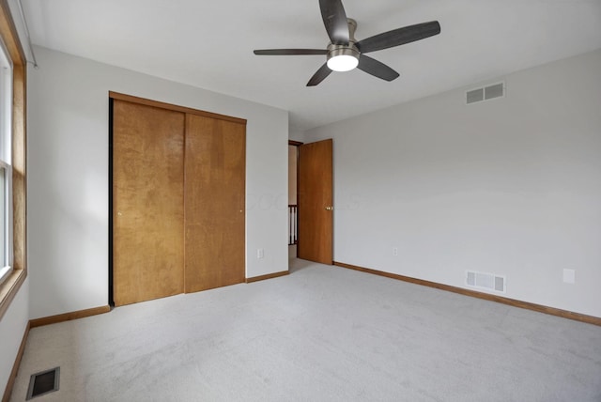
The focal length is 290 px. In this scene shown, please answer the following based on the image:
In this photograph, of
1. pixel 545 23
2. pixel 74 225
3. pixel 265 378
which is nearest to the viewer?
pixel 265 378

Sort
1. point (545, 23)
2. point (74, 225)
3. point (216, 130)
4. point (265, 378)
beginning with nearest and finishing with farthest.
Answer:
point (265, 378) → point (545, 23) → point (74, 225) → point (216, 130)

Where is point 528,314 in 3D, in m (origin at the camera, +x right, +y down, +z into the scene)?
(2.19, 1.09, 2.74)

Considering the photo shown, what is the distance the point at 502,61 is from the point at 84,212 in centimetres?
419

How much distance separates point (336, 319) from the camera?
2.59 meters

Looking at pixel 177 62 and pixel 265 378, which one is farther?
pixel 177 62

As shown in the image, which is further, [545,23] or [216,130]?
[216,130]

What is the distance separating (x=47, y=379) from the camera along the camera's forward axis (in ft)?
5.69

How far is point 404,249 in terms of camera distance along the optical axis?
3.90 metres

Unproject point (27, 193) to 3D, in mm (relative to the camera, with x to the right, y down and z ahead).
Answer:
(-2282, -59, 2389)

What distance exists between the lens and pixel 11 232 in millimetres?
2105

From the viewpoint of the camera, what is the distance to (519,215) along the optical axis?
2.94m

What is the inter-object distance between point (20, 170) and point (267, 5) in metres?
2.23

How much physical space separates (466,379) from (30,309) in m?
3.33

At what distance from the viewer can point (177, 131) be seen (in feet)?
10.7

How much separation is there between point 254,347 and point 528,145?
10.5 feet

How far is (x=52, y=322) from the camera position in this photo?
2480mm

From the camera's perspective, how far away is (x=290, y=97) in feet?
12.0

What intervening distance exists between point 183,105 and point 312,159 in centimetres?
246

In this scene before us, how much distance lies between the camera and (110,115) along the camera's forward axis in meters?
2.85

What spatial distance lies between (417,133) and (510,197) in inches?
52.2

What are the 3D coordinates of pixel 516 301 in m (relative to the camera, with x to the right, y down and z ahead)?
(2.23, 1.04, 2.94)

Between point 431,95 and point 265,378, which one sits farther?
point 431,95
